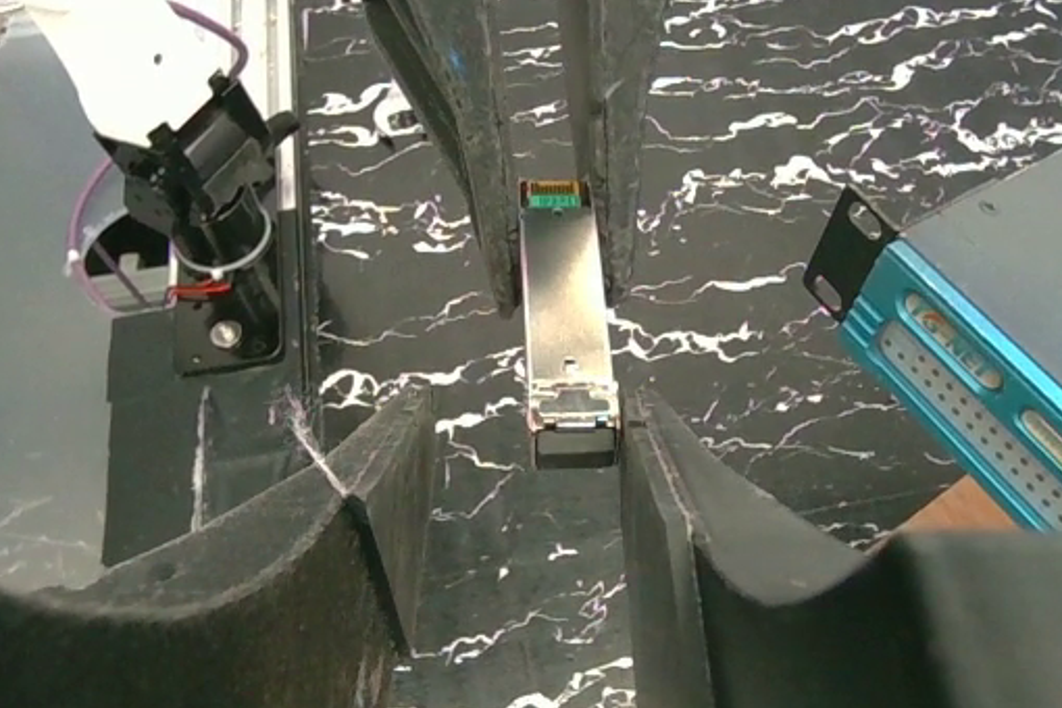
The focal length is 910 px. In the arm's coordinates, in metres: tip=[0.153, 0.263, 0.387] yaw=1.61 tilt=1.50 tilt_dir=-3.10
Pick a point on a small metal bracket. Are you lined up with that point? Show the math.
Small metal bracket: at (854, 234)
Going straight down, the gripper lands at: (524, 407)
Error right in the image ≈ 0.085 m
Error up in the image ≈ 0.084 m
Image right, in the arm's axes = (cos(yaw), sin(yaw)) = (cos(1.61), sin(1.61)) = (-0.039, 0.999)
Image up, in the arm's axes = (-sin(yaw), cos(yaw)) = (-0.999, -0.039)
Move = error right × image right + error up × image up = 0.085 × (-0.039, 0.999) + 0.084 × (-0.999, -0.039) = (-0.087, 0.082) m
New position = tip + move = (0.153, 0.263) + (-0.087, 0.082) = (0.066, 0.345) m
Distance to move = √((-0.087)² + 0.082²) = 0.120 m
Lined up (within 0.02 m)? 0.120 ≥ 0.02, so no
